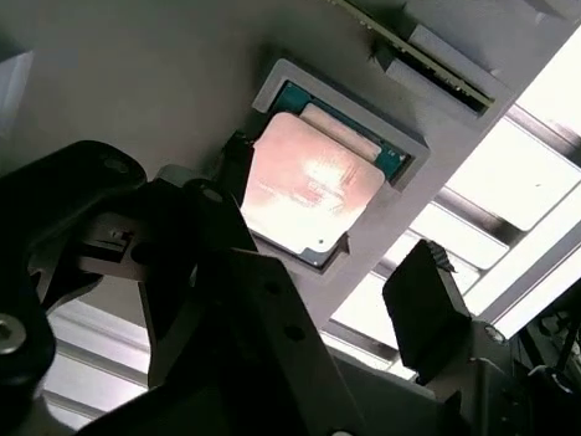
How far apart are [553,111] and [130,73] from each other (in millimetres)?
144

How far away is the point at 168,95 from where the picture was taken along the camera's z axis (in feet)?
0.540

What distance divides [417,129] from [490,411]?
10.6cm

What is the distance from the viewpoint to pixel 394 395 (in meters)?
0.084

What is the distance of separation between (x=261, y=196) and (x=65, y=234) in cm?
8.5

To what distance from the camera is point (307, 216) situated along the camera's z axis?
170mm

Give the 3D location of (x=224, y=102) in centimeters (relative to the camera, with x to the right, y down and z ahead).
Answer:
(-2.2, -3.8, 16.6)

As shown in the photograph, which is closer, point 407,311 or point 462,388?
point 462,388

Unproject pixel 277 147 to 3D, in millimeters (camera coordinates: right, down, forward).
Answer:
(-4, -22, 157)

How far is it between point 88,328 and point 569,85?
22.1 centimetres

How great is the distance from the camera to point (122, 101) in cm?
16.6

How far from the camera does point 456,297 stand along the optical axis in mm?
129

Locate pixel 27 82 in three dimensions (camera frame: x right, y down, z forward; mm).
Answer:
(-86, -44, 164)

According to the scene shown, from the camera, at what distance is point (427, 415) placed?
0.083m

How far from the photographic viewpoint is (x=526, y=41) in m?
0.153

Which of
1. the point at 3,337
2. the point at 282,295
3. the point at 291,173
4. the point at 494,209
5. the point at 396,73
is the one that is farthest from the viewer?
the point at 494,209

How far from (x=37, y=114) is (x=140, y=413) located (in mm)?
139

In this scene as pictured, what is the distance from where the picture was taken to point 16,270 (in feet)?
0.233

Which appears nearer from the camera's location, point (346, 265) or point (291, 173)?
point (291, 173)

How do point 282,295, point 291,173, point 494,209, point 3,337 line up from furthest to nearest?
point 494,209 > point 291,173 > point 282,295 > point 3,337

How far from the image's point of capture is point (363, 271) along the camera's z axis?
200mm

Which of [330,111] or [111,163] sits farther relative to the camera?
[330,111]
